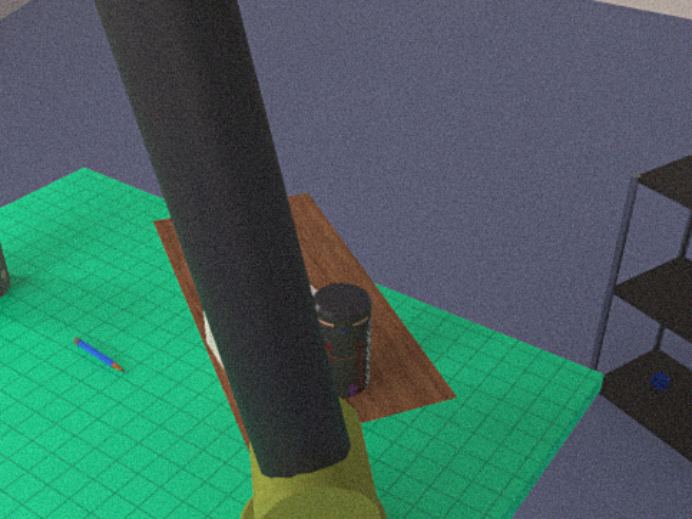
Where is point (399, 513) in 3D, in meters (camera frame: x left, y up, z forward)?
(-0.053, -0.254, 0.868)

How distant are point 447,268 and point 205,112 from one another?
239.1 centimetres

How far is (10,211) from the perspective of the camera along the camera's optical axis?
135.9cm

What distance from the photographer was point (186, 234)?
593 millimetres

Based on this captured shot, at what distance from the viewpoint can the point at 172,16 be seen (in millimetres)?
502

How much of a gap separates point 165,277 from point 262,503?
1.807ft

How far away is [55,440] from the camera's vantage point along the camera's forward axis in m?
0.95

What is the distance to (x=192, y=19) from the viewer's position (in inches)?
19.98

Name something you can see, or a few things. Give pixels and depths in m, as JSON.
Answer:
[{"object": "can", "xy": [346, 334], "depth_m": 0.953}]

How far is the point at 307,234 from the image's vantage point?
1.31m

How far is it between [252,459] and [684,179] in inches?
61.45

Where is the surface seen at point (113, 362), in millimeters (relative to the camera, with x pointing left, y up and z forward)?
(278, -123, 1048)

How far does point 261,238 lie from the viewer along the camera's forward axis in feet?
1.95

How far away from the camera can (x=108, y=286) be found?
1.20 m
